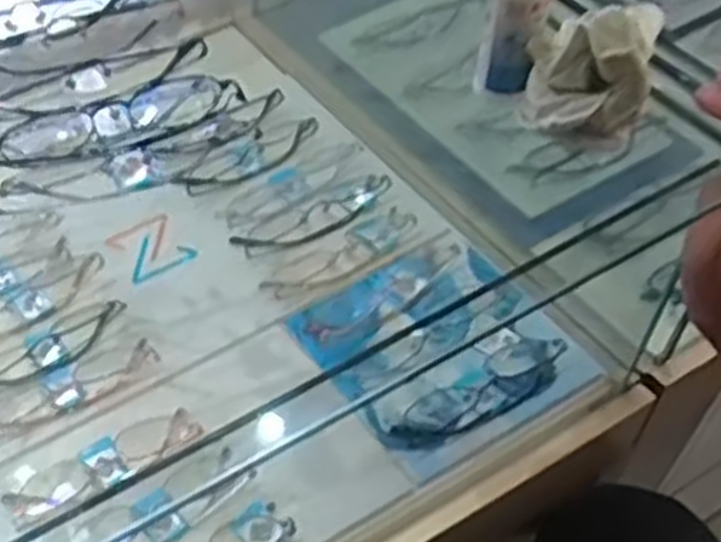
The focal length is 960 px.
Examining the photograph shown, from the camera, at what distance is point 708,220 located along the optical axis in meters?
0.525

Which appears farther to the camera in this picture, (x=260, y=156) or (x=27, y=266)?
(x=260, y=156)

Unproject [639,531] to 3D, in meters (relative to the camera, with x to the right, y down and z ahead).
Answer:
(0.213, 0.203, 0.766)

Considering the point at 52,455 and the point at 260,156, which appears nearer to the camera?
the point at 52,455

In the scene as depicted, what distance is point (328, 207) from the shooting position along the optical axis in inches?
29.98

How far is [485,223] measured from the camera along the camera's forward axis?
2.578 feet

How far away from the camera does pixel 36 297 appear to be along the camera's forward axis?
2.266 ft

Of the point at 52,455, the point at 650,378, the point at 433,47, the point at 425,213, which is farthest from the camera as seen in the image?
the point at 433,47

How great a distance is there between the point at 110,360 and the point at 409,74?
0.398 meters

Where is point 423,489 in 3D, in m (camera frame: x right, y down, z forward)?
(0.040, 0.142, 0.623)

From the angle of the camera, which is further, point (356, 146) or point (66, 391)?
point (356, 146)

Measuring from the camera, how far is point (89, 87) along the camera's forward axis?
1.795 ft

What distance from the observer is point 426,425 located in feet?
2.126

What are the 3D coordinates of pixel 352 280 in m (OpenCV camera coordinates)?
(-0.007, 0.008, 0.724)

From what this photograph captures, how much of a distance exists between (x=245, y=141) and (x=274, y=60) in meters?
0.165

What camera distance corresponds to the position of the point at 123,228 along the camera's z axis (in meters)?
0.746

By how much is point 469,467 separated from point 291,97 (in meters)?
0.373

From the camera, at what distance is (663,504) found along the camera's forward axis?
78.3cm

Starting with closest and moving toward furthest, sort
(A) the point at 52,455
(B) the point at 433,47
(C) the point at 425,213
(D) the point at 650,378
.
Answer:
1. (A) the point at 52,455
2. (D) the point at 650,378
3. (C) the point at 425,213
4. (B) the point at 433,47

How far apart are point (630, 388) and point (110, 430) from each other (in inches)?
14.34

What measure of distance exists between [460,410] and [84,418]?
0.835ft

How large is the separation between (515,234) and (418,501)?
254 millimetres

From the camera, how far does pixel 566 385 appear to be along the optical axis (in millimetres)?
684
